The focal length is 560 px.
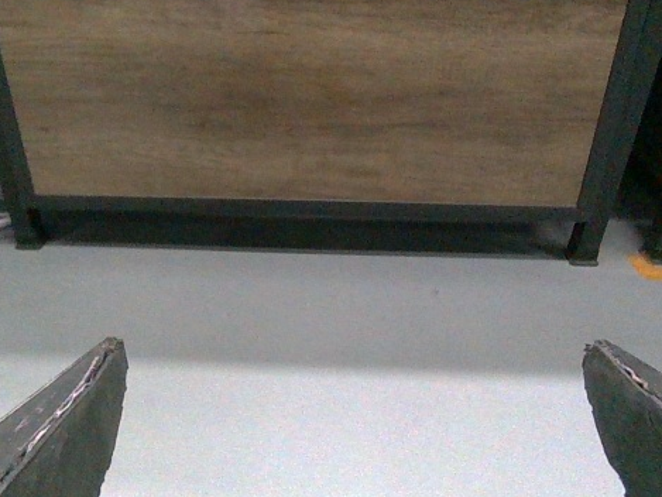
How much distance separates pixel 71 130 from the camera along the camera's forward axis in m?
0.91

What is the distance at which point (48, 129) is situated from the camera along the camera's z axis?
91.4cm

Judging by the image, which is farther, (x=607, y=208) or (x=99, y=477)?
(x=607, y=208)

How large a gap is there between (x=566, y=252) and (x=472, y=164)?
0.29 meters

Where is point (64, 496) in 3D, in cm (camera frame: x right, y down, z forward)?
(-3.8, 3.5, 7.9)

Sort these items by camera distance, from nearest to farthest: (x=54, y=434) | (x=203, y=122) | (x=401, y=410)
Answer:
1. (x=54, y=434)
2. (x=401, y=410)
3. (x=203, y=122)

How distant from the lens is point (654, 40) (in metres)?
0.83

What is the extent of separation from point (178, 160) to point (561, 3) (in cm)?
63.2

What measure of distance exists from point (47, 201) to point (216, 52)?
0.44 meters

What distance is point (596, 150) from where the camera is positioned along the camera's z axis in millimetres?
914

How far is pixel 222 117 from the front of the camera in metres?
0.89

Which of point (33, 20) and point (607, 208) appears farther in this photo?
point (607, 208)

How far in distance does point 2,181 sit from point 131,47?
14.77 inches

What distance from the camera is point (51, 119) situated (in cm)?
90.3

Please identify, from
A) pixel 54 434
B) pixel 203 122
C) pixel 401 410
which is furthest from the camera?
pixel 203 122

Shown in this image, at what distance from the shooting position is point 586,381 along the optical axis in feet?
0.33

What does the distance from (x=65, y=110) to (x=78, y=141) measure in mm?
56

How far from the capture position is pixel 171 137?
91.4cm

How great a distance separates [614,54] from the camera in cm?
83.2

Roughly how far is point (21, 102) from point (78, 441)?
970mm

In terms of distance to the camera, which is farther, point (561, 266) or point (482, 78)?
point (561, 266)

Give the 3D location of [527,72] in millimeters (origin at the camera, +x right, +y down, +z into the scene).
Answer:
(293, -264, 846)

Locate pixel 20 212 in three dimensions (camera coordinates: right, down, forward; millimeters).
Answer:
(-580, -67, 1018)
